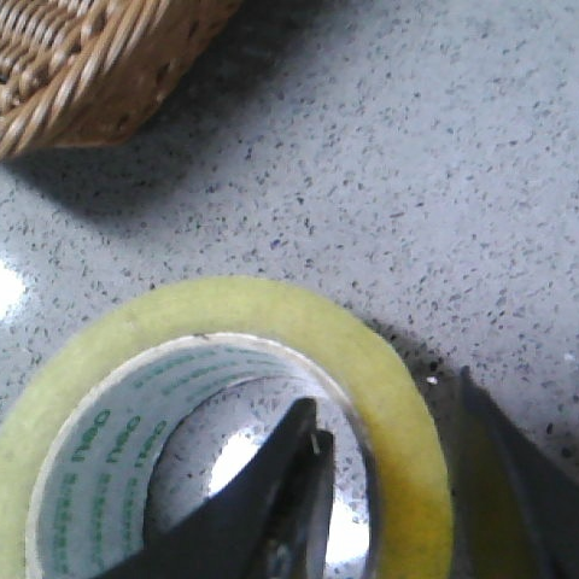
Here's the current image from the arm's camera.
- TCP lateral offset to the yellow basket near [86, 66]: 7.8 cm left.
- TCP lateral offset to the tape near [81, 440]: 7.5 cm left.
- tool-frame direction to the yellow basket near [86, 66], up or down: Up.
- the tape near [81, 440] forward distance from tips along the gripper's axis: 2.4 cm.
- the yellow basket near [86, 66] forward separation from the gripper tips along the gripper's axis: 6.4 cm.
